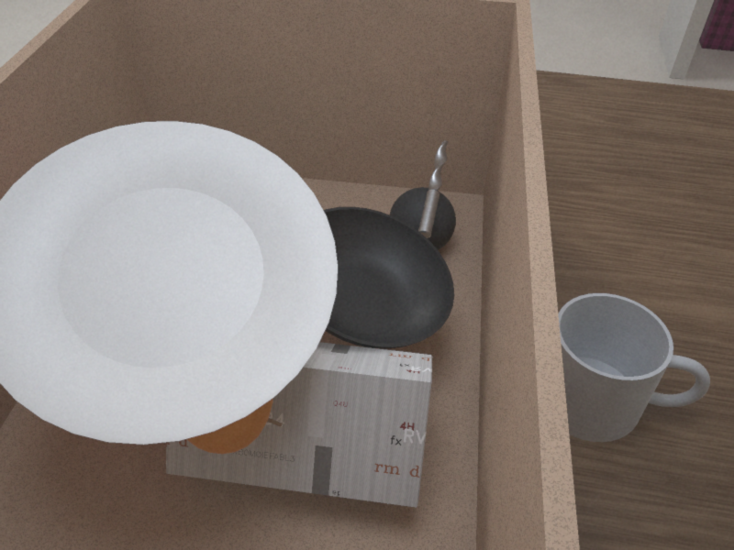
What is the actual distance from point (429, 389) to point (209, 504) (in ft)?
0.62

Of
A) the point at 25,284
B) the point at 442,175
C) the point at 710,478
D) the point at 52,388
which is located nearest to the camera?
the point at 52,388

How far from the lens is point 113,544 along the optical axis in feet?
1.53

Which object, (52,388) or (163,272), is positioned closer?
(52,388)

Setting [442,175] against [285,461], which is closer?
[285,461]

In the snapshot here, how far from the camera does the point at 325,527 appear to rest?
477 millimetres

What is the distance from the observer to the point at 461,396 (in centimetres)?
55.9

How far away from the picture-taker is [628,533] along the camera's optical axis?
480 mm

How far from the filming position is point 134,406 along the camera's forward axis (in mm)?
378

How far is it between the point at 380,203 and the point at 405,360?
0.30 m

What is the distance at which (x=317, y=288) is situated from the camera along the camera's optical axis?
1.382 ft

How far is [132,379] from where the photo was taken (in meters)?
0.39

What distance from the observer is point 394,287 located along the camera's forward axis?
22.71 inches

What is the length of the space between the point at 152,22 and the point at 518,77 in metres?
0.37

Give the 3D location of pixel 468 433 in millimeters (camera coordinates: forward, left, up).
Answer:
(534, -81, -126)

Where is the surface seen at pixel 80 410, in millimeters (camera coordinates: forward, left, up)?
(372, 159, -75)

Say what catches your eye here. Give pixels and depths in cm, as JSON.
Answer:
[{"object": "box", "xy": [334, 430], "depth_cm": 45.0}, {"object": "mug", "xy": [617, 351], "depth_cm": 56.8}, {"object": "bowl", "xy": [385, 280], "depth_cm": 57.9}]

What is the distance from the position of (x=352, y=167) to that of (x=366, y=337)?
0.926 feet
